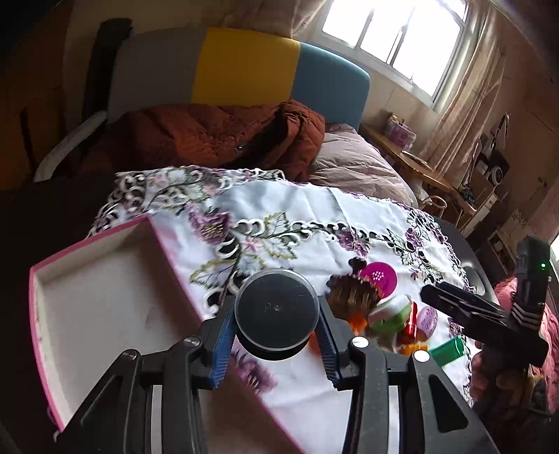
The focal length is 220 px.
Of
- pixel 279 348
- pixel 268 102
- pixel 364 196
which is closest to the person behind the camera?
pixel 279 348

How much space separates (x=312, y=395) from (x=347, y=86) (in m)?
1.035

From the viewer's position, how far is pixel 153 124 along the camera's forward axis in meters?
0.486

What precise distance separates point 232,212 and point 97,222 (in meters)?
0.208

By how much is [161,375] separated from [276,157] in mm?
575

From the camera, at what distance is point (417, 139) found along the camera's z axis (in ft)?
3.985

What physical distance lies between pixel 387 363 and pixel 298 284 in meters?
0.060

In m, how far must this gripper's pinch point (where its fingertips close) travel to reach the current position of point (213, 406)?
0.121

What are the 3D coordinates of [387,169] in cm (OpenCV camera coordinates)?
(37.3, -24.8, 61.0)

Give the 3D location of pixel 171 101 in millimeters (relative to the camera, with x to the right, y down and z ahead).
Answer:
(-391, -538, 609)

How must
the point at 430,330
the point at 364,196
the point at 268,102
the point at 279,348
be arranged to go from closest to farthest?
1. the point at 279,348
2. the point at 430,330
3. the point at 364,196
4. the point at 268,102

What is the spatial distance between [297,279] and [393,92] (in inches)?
59.75

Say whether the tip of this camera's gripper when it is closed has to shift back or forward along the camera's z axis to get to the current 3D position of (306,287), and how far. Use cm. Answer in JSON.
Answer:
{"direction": "back", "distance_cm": 2.2}

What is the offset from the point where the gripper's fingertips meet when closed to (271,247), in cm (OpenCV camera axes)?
(-0.4, -3.0, 15.6)

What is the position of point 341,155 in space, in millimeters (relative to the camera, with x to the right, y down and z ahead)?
(208, -274, 603)

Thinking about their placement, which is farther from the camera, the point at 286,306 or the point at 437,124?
the point at 437,124

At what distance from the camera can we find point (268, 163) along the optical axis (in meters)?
0.557

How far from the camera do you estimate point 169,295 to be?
201 millimetres

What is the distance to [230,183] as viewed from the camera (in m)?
0.356

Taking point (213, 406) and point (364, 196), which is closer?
point (213, 406)

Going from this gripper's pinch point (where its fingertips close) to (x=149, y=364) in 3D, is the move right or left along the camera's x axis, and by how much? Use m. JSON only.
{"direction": "left", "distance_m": 0.048}

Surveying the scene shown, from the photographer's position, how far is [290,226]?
1.071ft

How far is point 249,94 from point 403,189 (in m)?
0.652

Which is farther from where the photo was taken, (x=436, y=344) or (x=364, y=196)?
(x=364, y=196)

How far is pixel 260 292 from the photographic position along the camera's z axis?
10.6 cm

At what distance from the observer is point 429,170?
3.138ft

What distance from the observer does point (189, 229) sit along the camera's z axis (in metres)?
0.267
